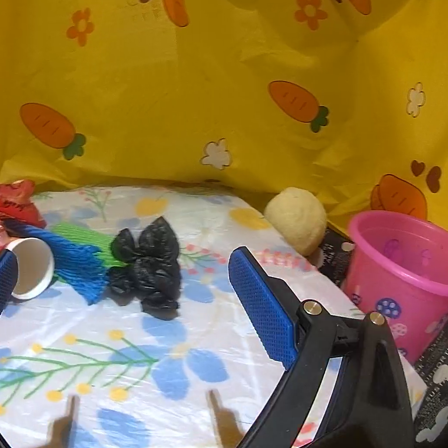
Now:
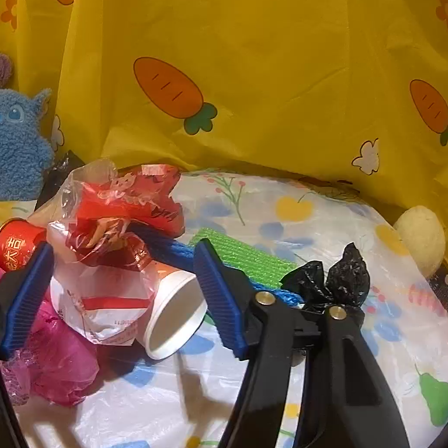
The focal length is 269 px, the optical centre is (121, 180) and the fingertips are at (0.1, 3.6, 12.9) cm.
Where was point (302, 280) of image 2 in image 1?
[118, 244]
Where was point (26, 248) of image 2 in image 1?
out of view
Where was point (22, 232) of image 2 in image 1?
out of view
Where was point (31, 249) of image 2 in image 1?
out of view
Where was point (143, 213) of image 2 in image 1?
out of view
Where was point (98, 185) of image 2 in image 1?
out of view
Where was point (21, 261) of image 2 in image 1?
out of view
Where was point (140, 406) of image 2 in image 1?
[6, 328]
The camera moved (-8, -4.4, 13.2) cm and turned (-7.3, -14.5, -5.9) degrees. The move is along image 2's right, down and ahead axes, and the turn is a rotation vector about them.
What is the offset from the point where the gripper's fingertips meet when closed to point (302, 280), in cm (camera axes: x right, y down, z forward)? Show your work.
Match in image 1: (118, 244)
Lens distortion: too large to triangulate
Estimated depth ≈ 17.2 cm
Right of the camera ≈ 14.8 cm
Down from the camera ≈ 8.2 cm
From the fingertips = (right, down, depth) - fingertips = (14.8, 8.2, 17.2) - (0.1, 3.6, 12.9) = (14.7, 4.6, 4.3) cm
If I closed now, would that point be between the fingertips? no
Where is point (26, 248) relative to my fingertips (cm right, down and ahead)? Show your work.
Match in image 1: out of view, so can't triangulate
Estimated depth ≈ 20.8 cm
Right of the camera ≈ -7.9 cm
Down from the camera ≈ 5.6 cm
From the fingertips = (right, down, depth) - fingertips = (-7.9, 5.6, 20.8) - (0.1, 3.6, 12.9) = (-8.0, 2.0, 7.9) cm
If I closed now, would that point be between the fingertips? no
